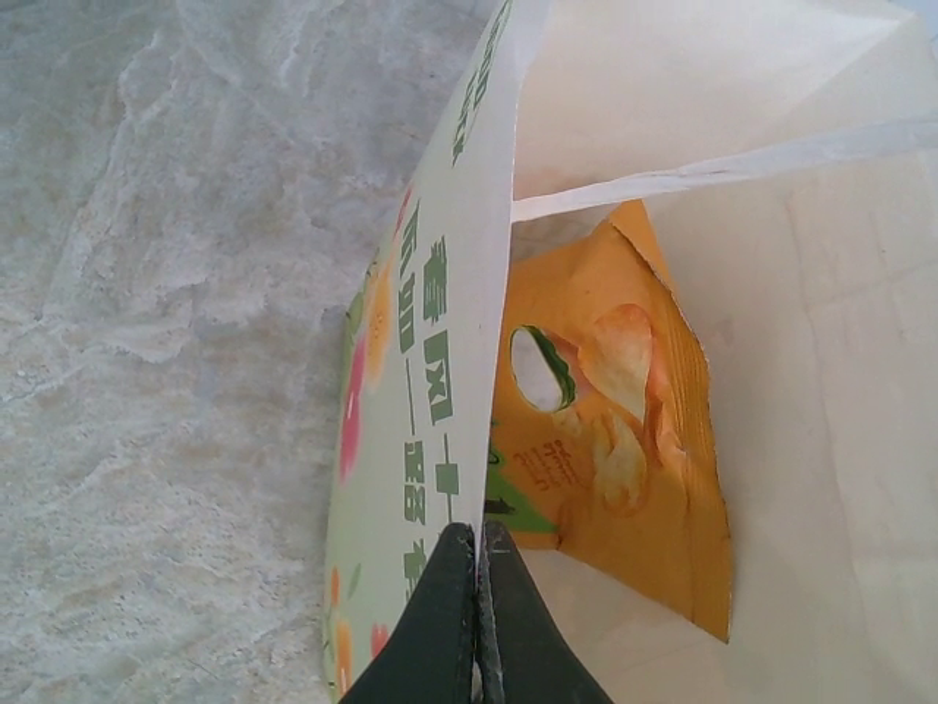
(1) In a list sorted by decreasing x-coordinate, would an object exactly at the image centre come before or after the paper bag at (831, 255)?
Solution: after
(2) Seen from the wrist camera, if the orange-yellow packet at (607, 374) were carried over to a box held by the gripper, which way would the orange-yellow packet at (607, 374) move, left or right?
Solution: left
